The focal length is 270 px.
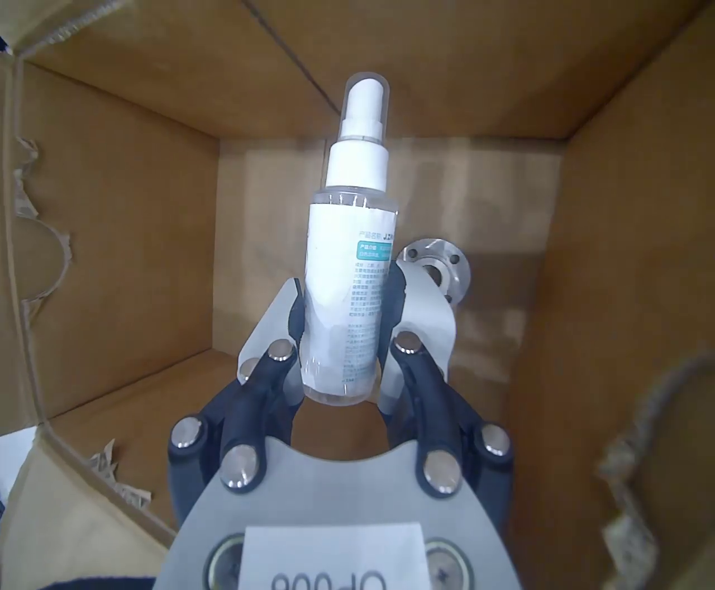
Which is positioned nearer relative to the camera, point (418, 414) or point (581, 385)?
point (418, 414)

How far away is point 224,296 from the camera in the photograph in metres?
0.283

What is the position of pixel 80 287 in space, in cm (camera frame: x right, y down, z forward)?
(-18.3, 0.1, 17.4)

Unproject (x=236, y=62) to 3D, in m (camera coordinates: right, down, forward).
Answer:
(-0.056, -0.112, 0.128)

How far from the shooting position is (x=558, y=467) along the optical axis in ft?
0.350

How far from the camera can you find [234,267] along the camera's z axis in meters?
0.274

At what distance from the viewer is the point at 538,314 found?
0.168m

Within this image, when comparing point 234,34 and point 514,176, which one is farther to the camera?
point 514,176

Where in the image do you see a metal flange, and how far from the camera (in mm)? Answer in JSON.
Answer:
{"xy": [434, 266], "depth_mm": 184}

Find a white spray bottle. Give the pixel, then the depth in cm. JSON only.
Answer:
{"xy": [351, 245], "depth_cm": 10.0}

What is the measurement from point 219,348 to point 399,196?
9.67 inches

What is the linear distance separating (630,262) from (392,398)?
97 millimetres

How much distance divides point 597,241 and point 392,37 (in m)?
0.122

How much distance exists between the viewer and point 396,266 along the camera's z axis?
111 millimetres

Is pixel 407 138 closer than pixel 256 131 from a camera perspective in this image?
Yes

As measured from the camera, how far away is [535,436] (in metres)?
0.134

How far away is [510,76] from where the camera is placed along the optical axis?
0.112 meters

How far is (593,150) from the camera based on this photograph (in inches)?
4.90

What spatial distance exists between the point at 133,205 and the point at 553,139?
0.983ft
